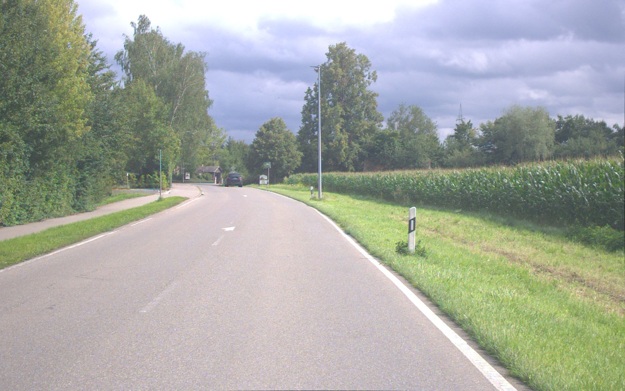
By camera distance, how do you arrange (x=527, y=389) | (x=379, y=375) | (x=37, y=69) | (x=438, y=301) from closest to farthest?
(x=527, y=389), (x=379, y=375), (x=438, y=301), (x=37, y=69)

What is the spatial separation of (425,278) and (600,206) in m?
16.6

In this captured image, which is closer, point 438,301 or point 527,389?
point 527,389

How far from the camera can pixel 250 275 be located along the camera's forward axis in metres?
16.9

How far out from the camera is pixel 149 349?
31.8 ft

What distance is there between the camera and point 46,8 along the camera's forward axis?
140 feet

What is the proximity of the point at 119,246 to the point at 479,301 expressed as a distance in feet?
42.5

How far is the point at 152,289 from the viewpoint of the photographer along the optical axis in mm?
14676

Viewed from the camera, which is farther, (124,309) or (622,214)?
(622,214)

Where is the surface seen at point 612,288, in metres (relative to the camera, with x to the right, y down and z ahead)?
(4.46, 1.43, 16.47)

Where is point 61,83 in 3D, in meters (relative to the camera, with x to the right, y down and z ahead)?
(-9.74, -4.20, 43.63)

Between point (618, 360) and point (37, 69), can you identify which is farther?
point (37, 69)

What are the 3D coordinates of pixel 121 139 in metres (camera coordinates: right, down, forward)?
(-10.23, -2.77, 60.24)

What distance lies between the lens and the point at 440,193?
59408 mm

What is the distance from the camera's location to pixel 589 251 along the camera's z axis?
2374cm

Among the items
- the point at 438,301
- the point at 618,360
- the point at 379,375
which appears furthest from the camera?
the point at 438,301

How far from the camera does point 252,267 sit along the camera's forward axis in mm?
18503

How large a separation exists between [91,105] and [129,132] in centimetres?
1222

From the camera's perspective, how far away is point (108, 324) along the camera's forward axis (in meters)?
11.3

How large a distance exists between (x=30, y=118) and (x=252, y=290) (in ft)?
88.8

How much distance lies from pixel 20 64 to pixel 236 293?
2246 centimetres

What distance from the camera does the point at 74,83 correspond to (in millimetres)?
47022

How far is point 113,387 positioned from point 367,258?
503 inches
